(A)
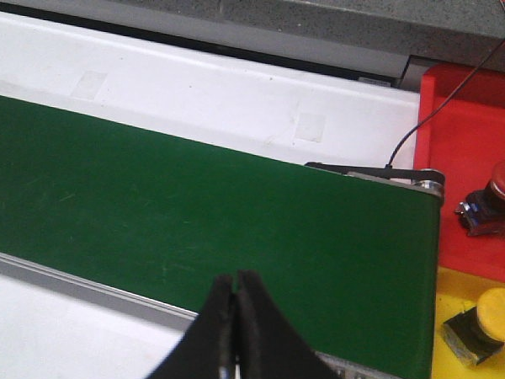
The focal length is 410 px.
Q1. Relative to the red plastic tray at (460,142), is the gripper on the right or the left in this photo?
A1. left

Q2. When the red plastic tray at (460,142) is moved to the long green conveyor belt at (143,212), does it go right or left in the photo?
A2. left

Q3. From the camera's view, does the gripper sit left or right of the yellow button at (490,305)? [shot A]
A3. left

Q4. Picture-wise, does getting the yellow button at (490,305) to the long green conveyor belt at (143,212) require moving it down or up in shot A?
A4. up

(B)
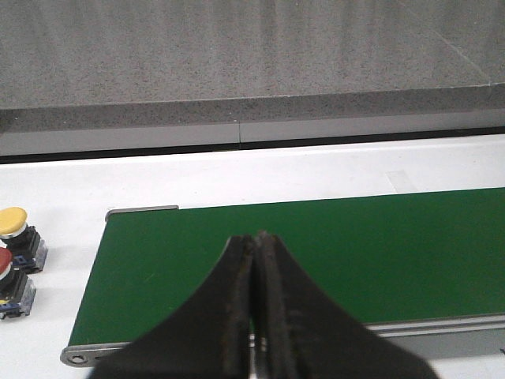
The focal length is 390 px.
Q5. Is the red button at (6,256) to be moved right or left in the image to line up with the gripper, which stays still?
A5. right

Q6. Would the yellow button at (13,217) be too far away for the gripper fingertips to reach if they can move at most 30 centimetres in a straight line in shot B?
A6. Yes

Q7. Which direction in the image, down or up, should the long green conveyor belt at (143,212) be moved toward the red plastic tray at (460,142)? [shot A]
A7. up

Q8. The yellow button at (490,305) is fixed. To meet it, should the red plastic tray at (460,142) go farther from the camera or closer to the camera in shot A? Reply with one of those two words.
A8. closer

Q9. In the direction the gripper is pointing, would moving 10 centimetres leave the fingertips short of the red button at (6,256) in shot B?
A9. Yes

